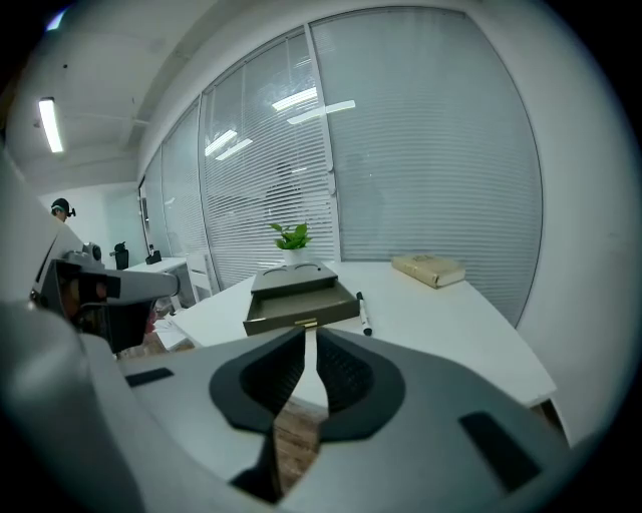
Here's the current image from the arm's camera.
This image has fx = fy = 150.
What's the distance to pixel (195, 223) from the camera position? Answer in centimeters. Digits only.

115.1

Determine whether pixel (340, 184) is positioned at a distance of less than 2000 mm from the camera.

yep

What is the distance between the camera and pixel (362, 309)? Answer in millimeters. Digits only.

307

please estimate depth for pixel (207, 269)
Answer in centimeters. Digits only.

84.0

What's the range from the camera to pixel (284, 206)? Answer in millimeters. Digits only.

780

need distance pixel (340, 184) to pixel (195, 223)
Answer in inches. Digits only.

51.6

